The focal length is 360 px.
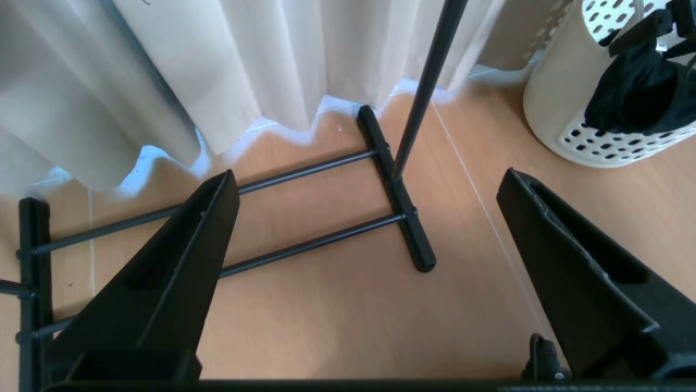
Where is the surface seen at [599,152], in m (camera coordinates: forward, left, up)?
(0.764, -0.555, 0.094)

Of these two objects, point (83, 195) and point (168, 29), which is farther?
point (83, 195)

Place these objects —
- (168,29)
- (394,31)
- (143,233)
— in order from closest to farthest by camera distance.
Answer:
(168,29)
(394,31)
(143,233)

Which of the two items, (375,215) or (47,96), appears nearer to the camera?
(47,96)

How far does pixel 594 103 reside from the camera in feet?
1.932

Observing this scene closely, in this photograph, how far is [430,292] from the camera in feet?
2.367

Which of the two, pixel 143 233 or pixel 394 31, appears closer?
pixel 394 31

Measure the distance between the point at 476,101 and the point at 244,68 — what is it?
58.1 cm

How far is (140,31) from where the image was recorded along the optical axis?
1.511 ft

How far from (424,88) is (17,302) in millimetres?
858

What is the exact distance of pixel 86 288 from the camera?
715 millimetres

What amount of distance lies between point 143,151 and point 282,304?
0.483 m

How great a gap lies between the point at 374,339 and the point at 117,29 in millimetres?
645

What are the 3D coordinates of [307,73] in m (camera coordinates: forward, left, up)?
(0.692, 0.071, 0.239)

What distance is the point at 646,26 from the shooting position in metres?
0.500

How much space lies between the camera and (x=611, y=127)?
0.580 m

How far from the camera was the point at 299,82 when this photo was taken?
0.671m

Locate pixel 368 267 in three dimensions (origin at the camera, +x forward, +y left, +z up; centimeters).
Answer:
(73.9, -5.0, -14.6)

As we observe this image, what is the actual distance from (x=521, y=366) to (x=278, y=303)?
18.92 inches

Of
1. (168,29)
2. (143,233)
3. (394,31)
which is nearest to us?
(168,29)

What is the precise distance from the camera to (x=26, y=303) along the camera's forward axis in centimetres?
67.4

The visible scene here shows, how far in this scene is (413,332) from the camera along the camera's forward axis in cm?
69.0

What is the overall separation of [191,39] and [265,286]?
462mm
